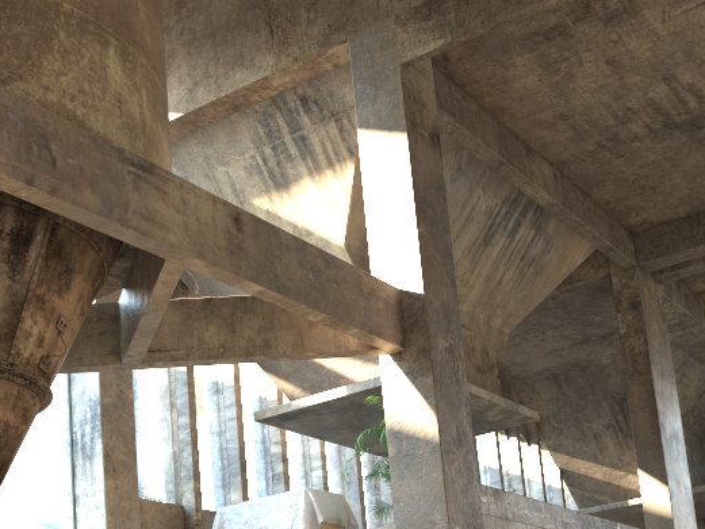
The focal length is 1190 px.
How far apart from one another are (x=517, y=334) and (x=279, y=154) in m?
8.07

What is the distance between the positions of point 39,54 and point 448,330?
5.08 meters

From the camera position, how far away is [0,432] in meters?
9.33

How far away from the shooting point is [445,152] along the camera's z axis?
51.2 feet

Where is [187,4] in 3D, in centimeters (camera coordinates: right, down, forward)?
(-197, -305, 1536)

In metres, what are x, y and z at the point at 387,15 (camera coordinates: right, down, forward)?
(0.39, -2.59, 13.48)

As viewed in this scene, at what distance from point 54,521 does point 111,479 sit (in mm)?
47108

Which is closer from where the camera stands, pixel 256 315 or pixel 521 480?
pixel 256 315

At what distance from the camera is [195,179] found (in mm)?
15508

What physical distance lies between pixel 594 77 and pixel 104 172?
7612mm

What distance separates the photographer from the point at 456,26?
12908 millimetres

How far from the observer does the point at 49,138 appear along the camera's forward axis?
343 inches

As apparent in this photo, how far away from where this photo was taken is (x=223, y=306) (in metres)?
12.1

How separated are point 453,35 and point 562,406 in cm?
1295

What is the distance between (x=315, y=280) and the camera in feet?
36.3

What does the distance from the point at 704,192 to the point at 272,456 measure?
295 inches

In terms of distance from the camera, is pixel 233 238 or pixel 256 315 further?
pixel 256 315

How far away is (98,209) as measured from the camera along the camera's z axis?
889 centimetres

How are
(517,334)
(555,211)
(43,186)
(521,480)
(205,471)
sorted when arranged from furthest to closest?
(205,471) > (521,480) > (517,334) > (555,211) > (43,186)

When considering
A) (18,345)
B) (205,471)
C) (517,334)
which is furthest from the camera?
(205,471)

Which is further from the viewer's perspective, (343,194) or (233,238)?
(343,194)

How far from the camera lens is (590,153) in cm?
1661

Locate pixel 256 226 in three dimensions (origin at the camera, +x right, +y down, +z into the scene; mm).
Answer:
(-819, -306, 10519)
